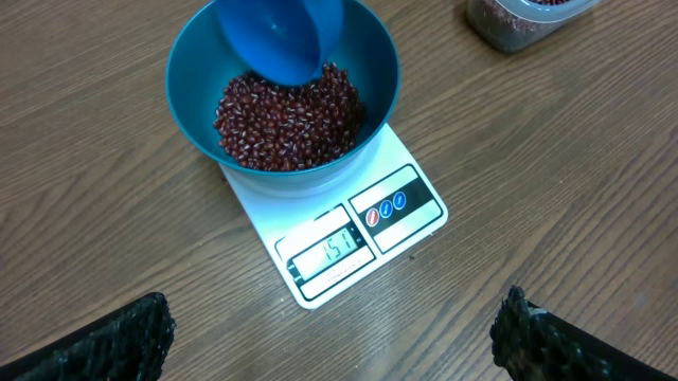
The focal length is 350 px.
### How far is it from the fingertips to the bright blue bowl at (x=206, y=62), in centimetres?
approx. 25.4 centimetres

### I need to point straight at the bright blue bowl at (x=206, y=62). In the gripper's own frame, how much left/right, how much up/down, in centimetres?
left by 10.9 centimetres, then up by 4.4 centimetres

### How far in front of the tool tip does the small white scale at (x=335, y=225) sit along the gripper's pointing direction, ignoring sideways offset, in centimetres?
approx. 18.0 centimetres

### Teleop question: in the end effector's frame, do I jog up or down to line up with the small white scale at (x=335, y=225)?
down

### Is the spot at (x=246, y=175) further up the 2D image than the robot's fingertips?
yes

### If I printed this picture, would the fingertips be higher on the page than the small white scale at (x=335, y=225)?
no

